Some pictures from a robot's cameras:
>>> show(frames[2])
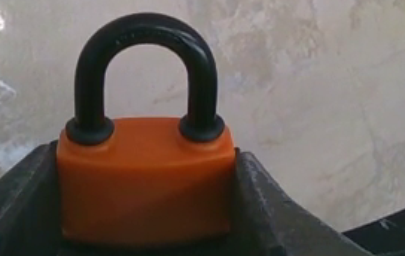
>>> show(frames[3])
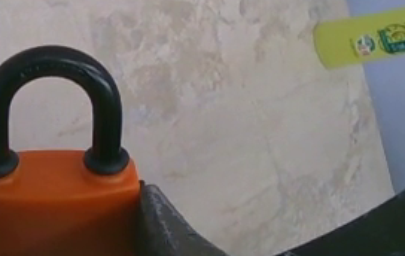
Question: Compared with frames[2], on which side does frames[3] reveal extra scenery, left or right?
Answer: right

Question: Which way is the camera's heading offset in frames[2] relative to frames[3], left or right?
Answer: left

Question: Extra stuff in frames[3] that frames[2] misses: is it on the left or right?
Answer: right

